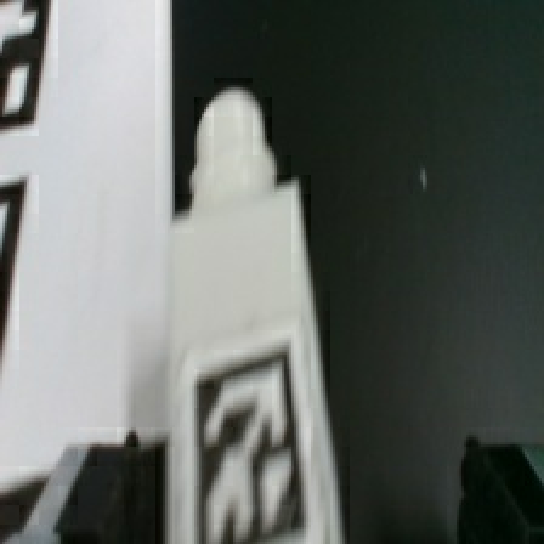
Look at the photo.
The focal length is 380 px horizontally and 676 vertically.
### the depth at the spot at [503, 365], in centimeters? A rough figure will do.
11cm.

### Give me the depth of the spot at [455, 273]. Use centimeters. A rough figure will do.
12cm.

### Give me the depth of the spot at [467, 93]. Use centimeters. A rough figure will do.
14cm.

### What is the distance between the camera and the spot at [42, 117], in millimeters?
141mm.

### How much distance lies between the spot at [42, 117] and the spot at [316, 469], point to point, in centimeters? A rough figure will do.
13cm.

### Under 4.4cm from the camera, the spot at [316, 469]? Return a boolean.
False

